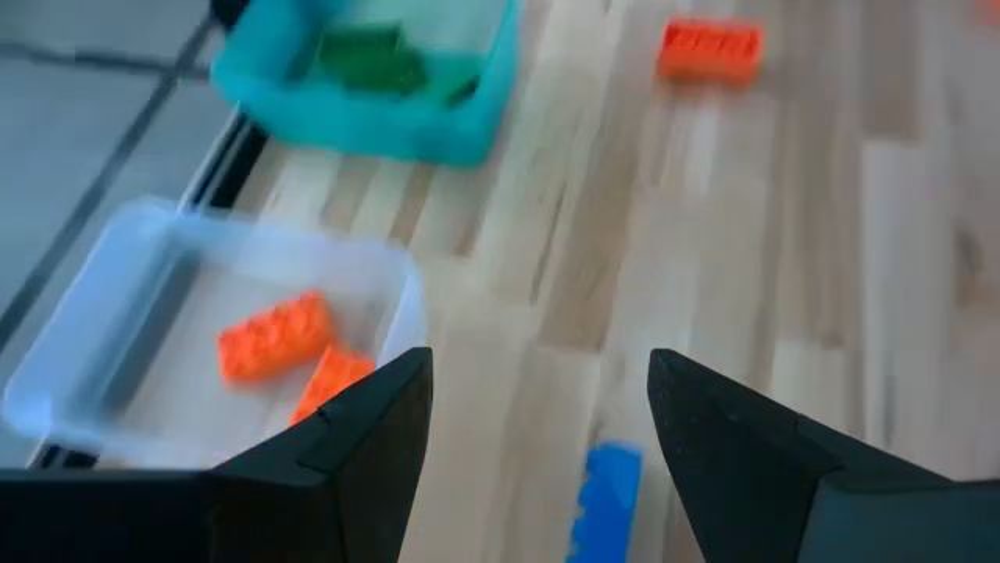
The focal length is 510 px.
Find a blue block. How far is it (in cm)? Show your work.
Location: (610, 491)
Edges: (579, 500), (632, 510)
Size in the image = sqrt((632 - 579)^2 + (510 - 500)^2) = 54 px
Actual size: about 2.4 cm
Distance = focal length * actual size / size in the image = 510 * 2.4 / 54 = 22.7 cm
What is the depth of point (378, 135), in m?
0.334
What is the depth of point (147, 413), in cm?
30.2
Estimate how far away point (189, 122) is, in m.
1.615
